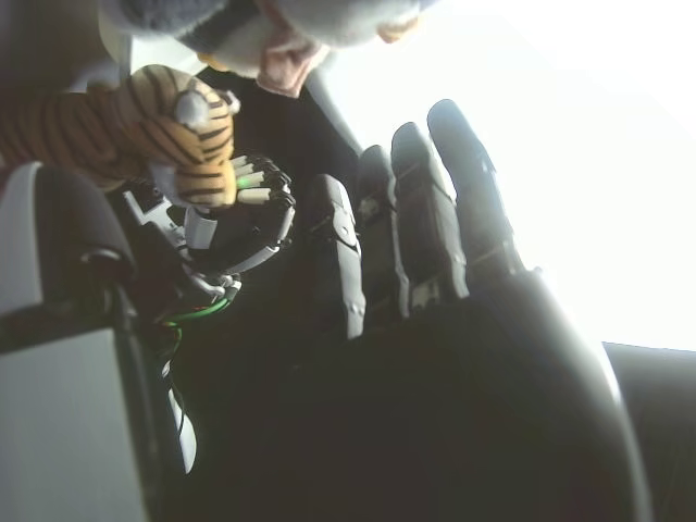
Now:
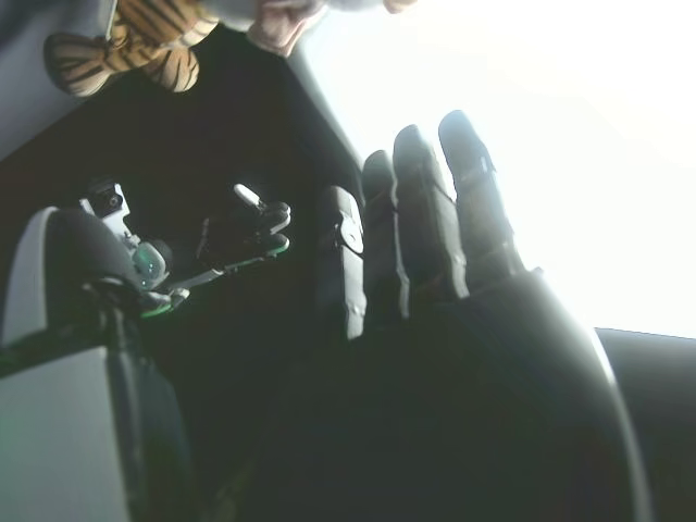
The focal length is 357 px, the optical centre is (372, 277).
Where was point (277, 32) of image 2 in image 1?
[282, 75]
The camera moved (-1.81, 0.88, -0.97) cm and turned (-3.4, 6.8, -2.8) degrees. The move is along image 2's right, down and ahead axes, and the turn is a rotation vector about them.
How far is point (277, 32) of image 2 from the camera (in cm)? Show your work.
Same point in image 1: (282, 75)
Lens distortion: small
Without the rotation = (282, 75) rotated by (3.4, -6.8, 2.8) degrees = (242, 32)
Disparity in x = 242 − 277 = -35 px
Pixels from centre = 242 − 372 = -130 px
Depth = (focal length × move right − pixels from centre × move ahead) / disparity = (357 × (-1.81) − (-130) × (-0.97)) / (-35) = (-646.17 − 126.1) / (-35) = -772.27 / (-35) = 22.1 cm
